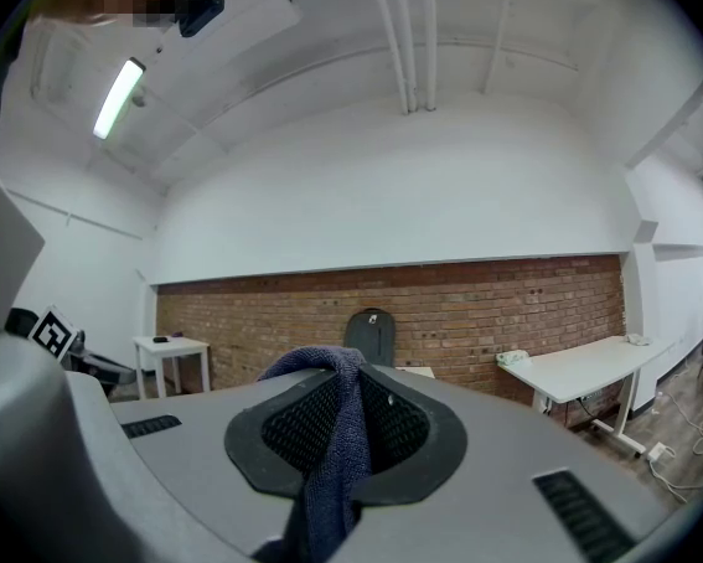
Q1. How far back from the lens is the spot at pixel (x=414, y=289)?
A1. About 119.9 centimeters

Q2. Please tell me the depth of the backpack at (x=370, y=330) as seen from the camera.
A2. About 107.3 centimeters

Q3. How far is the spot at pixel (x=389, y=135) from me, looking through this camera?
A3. About 122.2 centimeters

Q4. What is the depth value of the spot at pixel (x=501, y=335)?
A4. About 99.4 centimeters

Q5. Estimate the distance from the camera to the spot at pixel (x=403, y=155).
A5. About 116.9 centimeters

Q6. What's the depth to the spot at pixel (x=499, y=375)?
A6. About 95.7 centimeters

